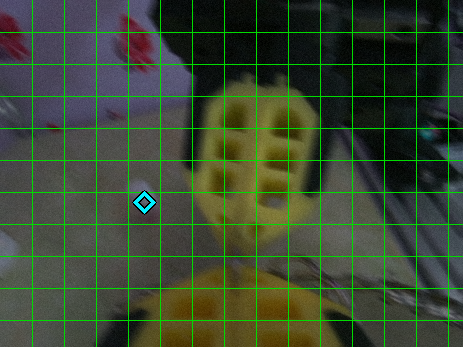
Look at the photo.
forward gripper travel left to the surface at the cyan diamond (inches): 8
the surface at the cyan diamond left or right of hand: left
